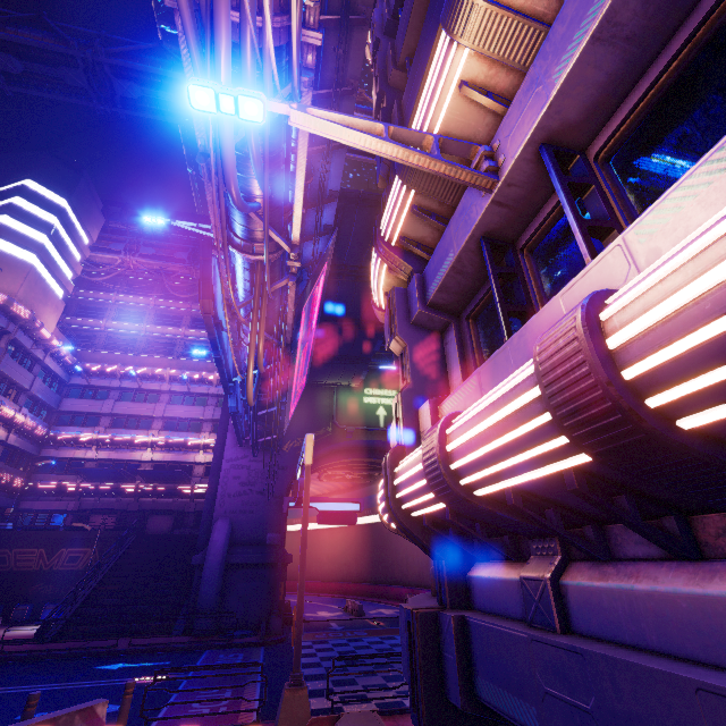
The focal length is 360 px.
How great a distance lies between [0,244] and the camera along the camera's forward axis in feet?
104

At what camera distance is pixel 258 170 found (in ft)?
21.0

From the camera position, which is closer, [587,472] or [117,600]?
[587,472]

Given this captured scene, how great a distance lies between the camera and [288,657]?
52.7 ft

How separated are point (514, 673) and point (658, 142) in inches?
176

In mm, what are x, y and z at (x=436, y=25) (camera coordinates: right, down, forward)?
(1318, -6079, 6539)

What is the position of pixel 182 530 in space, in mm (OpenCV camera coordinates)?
(-17087, 15802, 34281)

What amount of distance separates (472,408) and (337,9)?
10658 millimetres

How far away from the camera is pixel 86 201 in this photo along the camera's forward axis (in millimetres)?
39938

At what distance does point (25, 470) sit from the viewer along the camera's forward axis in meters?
34.0

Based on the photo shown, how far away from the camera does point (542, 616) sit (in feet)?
9.76

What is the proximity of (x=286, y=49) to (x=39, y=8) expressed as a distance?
247 ft

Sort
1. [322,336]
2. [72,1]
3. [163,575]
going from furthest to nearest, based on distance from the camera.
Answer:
[72,1]
[163,575]
[322,336]

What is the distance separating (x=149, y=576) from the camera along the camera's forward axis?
2534cm

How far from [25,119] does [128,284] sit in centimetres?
2719

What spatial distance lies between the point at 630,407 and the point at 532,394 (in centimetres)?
63

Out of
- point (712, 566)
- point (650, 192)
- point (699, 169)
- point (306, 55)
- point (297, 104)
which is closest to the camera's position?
point (699, 169)

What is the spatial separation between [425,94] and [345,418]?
25205 mm

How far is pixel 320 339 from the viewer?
73.8 feet

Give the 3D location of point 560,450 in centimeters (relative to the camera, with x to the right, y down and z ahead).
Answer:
(117, 52, 214)

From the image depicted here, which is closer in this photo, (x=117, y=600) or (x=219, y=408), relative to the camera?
(x=117, y=600)

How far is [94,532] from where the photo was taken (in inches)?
1153

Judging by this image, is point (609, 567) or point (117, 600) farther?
point (117, 600)
